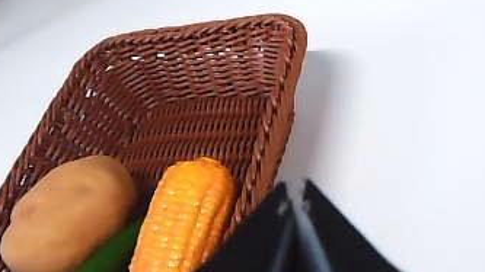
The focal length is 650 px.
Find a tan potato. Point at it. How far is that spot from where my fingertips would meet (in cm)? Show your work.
Where the fingertips would meet: pixel (300, 229), depth ~ 12.3 cm
Tan potato: pixel (82, 204), depth ~ 40.3 cm
Forward = object depth - fingertip depth = 40.3 - 12.3 = 28.0 cm
Right of the fingertips ~ -13.2 cm
Down from the fingertips ~ 5.2 cm
Straight-line distance = sqrt(forward**2 + right**2 + down**2) = sqrt(28.0**2 + (-13.2)**2 + 5.2**2) = 31.4 cm
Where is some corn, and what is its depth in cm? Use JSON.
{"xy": [185, 223], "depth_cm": 36.2}
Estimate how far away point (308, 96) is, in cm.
50.7
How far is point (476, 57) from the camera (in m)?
0.478
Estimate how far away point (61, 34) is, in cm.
70.1
